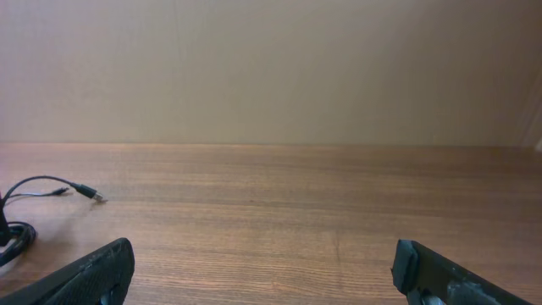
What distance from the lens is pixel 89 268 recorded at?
71 millimetres

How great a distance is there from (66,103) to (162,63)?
26.0 centimetres

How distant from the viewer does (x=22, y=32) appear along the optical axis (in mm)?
563

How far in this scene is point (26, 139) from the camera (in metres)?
0.68

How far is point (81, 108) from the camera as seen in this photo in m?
0.63

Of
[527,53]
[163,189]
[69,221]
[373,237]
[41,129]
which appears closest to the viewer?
[373,237]

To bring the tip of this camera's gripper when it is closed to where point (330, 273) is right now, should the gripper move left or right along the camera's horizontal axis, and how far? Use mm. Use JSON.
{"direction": "right", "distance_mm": 71}

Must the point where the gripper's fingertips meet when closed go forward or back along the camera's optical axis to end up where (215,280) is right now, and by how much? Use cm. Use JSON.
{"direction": "forward", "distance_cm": 21.0}

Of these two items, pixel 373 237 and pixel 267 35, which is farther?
pixel 267 35

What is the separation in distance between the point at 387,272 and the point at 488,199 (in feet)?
0.83

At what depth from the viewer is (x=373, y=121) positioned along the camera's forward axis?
1.982ft

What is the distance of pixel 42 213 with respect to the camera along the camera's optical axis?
1.368 ft

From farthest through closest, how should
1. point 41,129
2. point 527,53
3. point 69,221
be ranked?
point 41,129
point 527,53
point 69,221

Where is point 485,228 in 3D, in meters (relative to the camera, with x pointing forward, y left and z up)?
(0.374, -0.299, -0.105)

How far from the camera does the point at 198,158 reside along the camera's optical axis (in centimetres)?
57.6

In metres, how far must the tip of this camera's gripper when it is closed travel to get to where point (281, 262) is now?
0.25

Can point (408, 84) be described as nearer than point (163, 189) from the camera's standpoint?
No

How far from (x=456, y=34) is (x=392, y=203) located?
0.36 m

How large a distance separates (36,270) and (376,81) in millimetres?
621

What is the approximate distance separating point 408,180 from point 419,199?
0.194 ft

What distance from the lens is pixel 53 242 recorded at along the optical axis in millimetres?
361

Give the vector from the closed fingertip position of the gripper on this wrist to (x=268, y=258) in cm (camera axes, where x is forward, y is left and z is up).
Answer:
(23.7, -0.1, -9.5)

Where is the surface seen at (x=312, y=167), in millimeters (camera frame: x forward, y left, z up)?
(538, -86, -31)

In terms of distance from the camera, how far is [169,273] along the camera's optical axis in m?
0.31

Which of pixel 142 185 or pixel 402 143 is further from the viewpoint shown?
pixel 402 143

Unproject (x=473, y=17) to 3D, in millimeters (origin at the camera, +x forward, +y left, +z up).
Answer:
(503, -380, 248)

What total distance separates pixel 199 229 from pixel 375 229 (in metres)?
0.24
